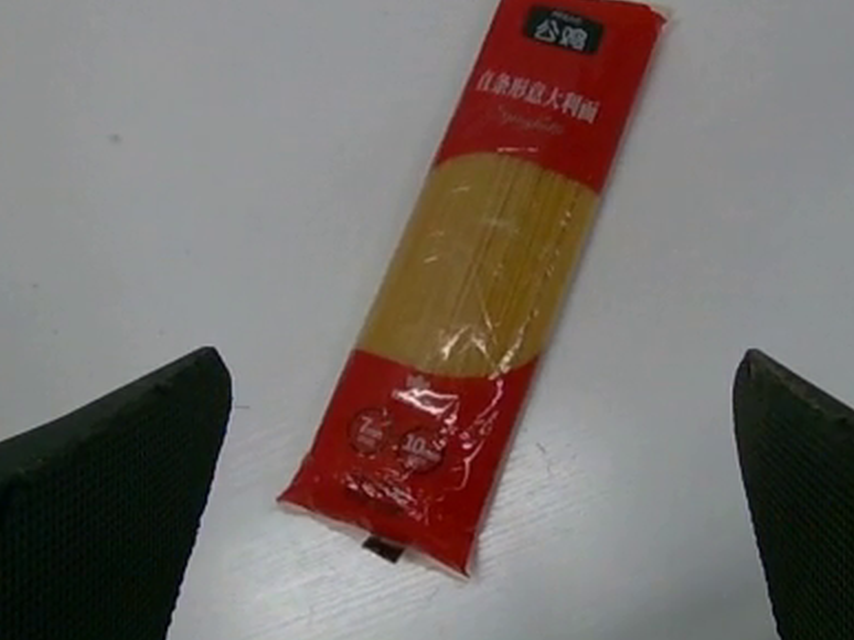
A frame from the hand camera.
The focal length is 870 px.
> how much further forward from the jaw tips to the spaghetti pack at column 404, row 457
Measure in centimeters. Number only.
8.8
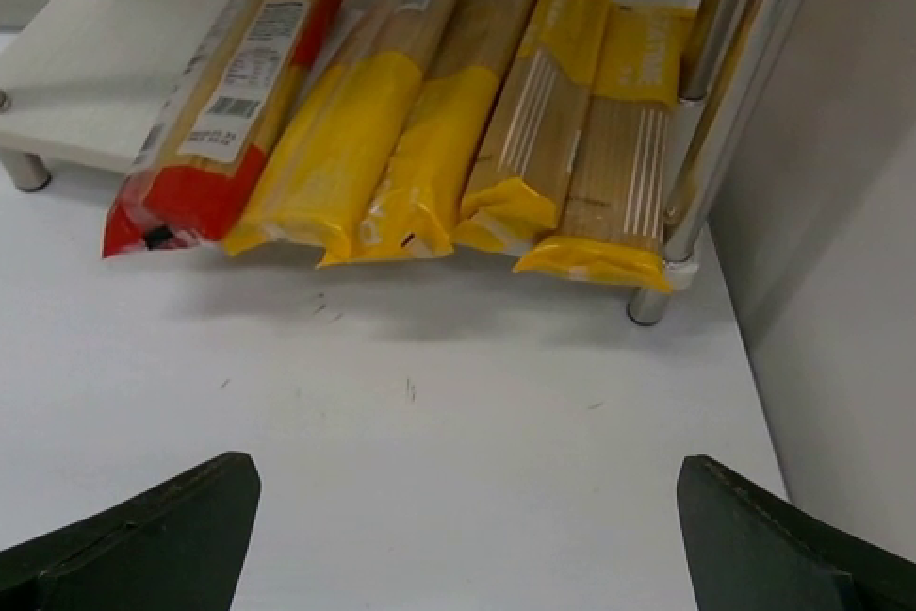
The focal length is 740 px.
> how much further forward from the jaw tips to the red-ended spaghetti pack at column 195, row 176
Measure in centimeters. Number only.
27.3
